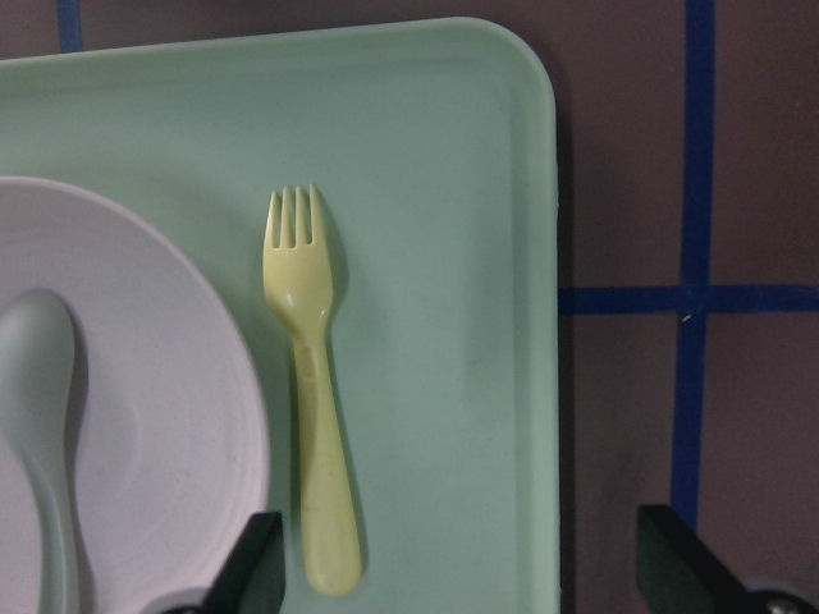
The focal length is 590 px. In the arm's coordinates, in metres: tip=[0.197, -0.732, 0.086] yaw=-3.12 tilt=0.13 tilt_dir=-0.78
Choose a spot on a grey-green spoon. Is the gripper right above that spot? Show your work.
Grey-green spoon: pixel (35, 322)
Going straight down, the gripper lands at: (461, 456)
Gap right in the picture ≈ -0.163 m
Gap up in the picture ≈ 0.057 m
Picture right, in the arm's axes = (cos(yaw), sin(yaw)) = (cos(-3.12), sin(-3.12)) = (-1.000, -0.022)
Picture up, in the arm's axes = (-sin(yaw), cos(yaw)) = (0.022, -1.000)
Move = gap right × picture right + gap up × picture up = -0.163 × (-1.000, -0.022) + 0.057 × (0.022, -1.000) = (0.164, -0.053) m
New position = tip + move = (0.197, -0.732) + (0.164, -0.053) = (0.361, -0.785) m
Distance to move = √(0.164² + (-0.053)²) = 0.172 m
Lined up (within 0.02 m)? 0.172 ≥ 0.02, so no
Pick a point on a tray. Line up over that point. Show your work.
Tray: pixel (419, 124)
Going straight down, the gripper lands at: (461, 456)
Gap right in the picture ≈ -0.012 m
Gap up in the picture ≈ 0.125 m
Picture right, in the arm's axes = (cos(yaw), sin(yaw)) = (cos(-3.12), sin(-3.12)) = (-1.000, -0.022)
Picture up, in the arm's axes = (-sin(yaw), cos(yaw)) = (0.022, -1.000)
Move = gap right × picture right + gap up × picture up = -0.012 × (-1.000, -0.022) + 0.125 × (0.022, -1.000) = (0.015, -0.125) m
New position = tip + move = (0.197, -0.732) + (0.015, -0.125) = (0.212, -0.857) m
Distance to move = √(0.015² + (-0.125)²) = 0.126 m
Lined up already (within 0.02 m)? 0.126 ≥ 0.02, so no
